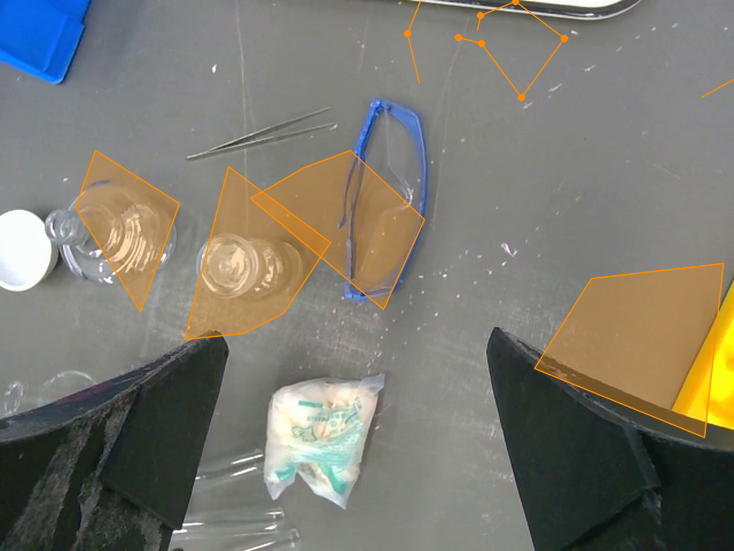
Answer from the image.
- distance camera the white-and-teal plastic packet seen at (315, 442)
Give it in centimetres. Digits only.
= 31.2
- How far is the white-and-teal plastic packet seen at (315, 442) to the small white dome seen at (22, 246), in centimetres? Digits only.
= 29.1
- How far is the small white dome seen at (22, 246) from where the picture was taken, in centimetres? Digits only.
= 36.7
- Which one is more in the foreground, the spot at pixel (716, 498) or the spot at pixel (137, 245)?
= spot at pixel (716, 498)
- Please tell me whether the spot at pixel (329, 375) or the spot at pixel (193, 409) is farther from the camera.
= spot at pixel (329, 375)
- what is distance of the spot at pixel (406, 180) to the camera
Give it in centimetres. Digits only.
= 34.0
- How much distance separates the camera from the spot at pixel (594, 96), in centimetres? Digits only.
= 32.1
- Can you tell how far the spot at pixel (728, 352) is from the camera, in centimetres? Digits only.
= 29.4
